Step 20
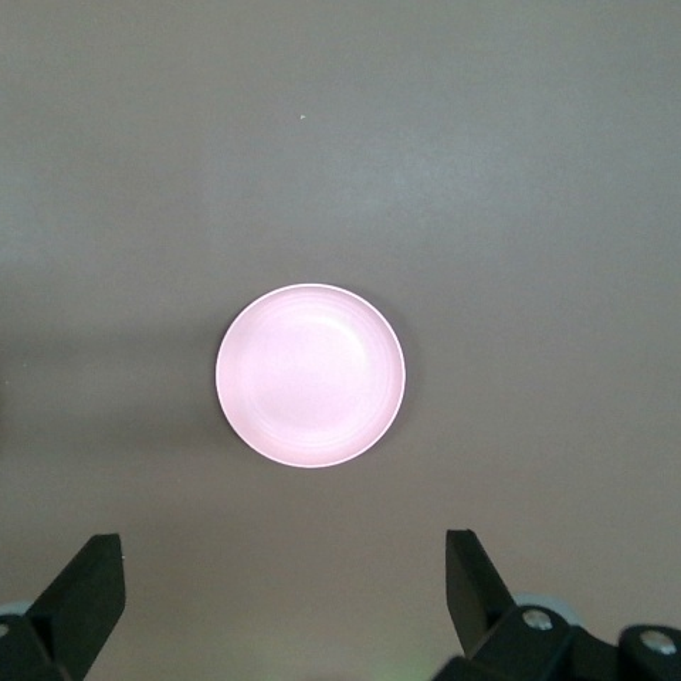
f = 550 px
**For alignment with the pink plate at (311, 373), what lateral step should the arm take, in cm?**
0.4 centimeters right

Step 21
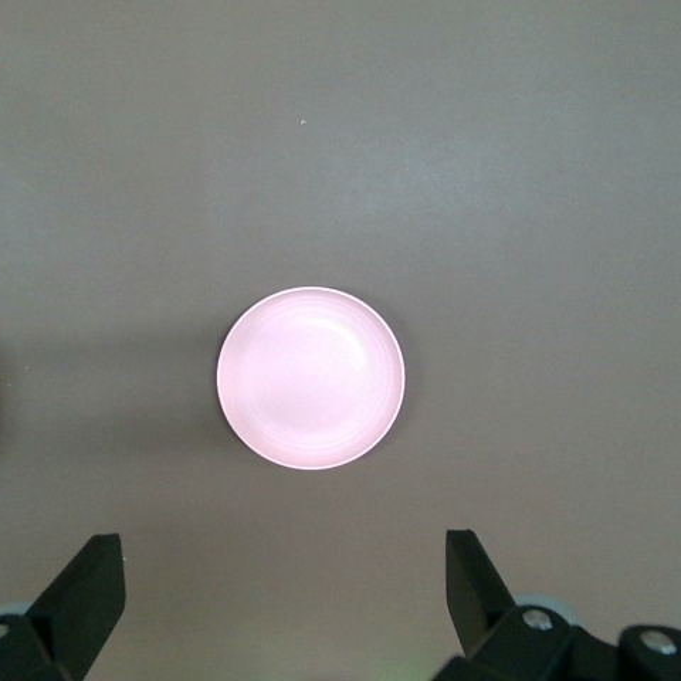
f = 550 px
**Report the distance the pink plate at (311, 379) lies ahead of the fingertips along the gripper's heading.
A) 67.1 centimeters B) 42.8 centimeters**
B

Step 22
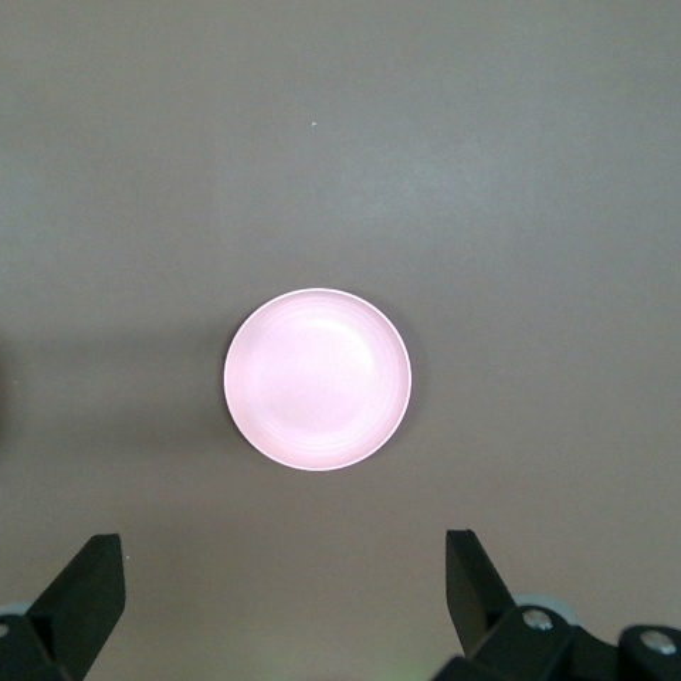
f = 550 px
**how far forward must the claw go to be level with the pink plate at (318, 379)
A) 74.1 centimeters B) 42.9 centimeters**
B

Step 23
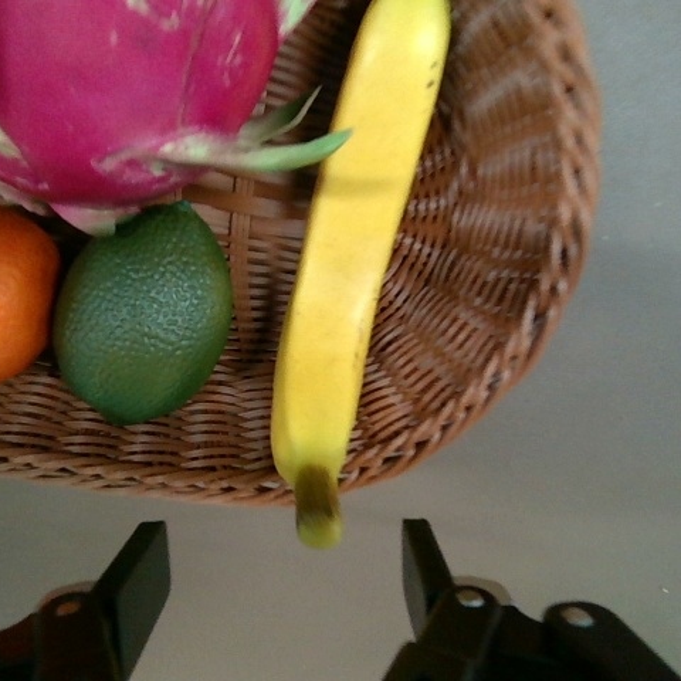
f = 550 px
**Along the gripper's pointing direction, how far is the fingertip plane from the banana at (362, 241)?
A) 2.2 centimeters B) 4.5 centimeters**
B

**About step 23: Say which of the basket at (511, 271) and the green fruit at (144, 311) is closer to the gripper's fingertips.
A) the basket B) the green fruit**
B

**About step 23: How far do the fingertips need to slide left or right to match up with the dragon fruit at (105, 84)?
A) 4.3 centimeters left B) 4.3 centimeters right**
A

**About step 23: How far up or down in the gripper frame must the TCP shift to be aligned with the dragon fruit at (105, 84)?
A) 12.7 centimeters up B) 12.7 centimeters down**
A

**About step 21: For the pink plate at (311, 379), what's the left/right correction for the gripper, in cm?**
0.4 centimeters right

